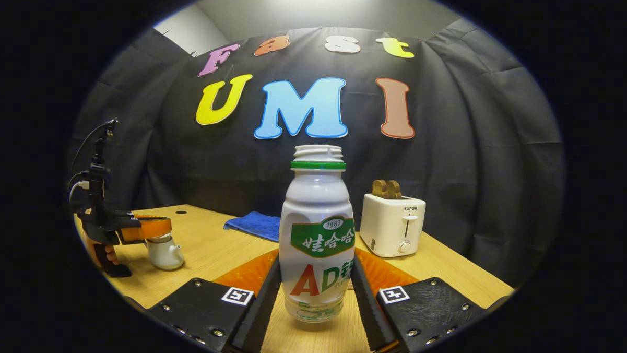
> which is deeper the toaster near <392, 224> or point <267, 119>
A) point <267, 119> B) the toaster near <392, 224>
A) point <267, 119>
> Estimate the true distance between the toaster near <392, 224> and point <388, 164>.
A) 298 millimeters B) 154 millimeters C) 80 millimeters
A) 298 millimeters
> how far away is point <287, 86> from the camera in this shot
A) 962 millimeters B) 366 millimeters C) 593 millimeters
C) 593 millimeters
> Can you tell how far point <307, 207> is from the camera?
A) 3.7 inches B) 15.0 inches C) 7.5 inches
A) 3.7 inches
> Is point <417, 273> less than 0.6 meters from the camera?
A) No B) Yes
B) Yes
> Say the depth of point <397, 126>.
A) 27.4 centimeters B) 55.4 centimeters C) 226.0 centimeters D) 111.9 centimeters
B) 55.4 centimeters
